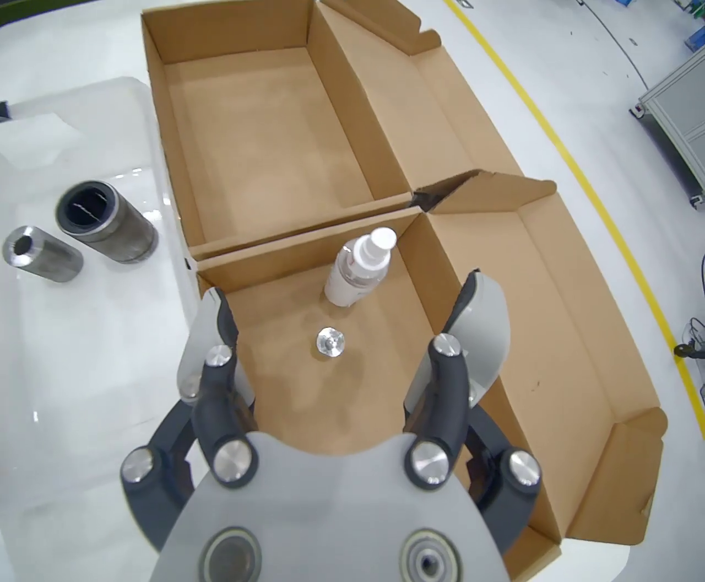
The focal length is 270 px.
How far away does the upright white spray bottle near (356, 269) sit from the point where this was shot? Reply in plain English. -> I'd say 7.4 inches.
Tell me if the point at (502, 390) is nearer to the camera than 5 inches. (Y/N) -> N.
Assess if the small hexagonal metal fitting near (330, 341) is at a larger distance from the camera than the point at (531, 264). (Y/N) -> N.
How far from the small hexagonal metal fitting near (330, 341) is the point at (430, 47)? Reply in plain English. -> Roughly 21.0 inches.
How far is the point at (430, 47) from where the picture was taken? Reply in plain English. -> I'd estimate 17.2 inches.
Please report the distance between the lens and the point at (576, 222). Reply in plain English. -> Its depth is about 49.9 inches.
